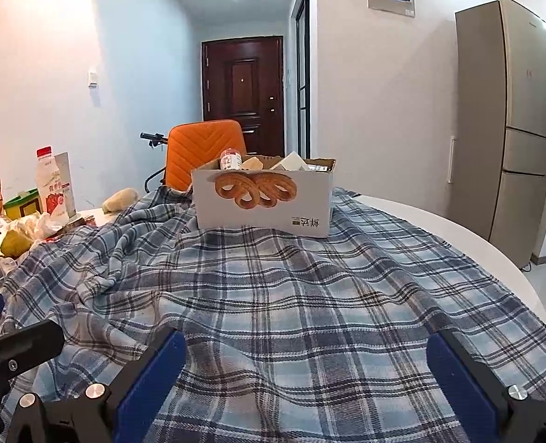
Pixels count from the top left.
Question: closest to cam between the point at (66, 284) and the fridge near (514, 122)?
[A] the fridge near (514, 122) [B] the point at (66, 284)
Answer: B

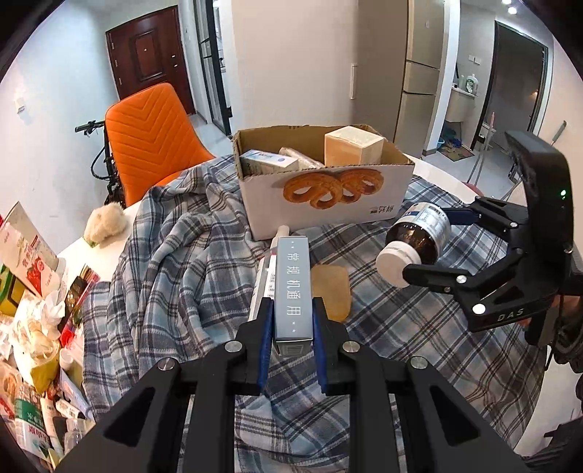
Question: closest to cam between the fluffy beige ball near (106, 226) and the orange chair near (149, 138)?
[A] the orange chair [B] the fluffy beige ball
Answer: B

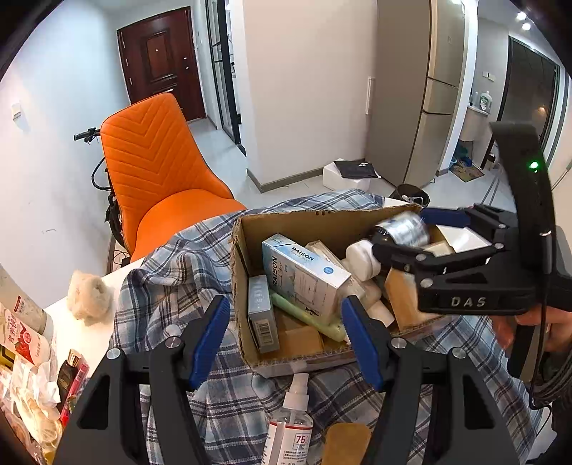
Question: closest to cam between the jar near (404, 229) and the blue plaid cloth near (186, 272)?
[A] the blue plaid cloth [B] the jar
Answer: B

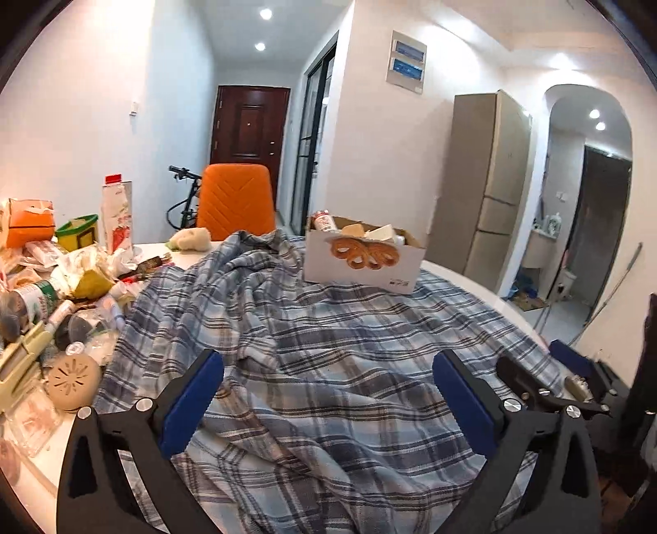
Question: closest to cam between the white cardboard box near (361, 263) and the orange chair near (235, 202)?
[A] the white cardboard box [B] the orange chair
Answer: A

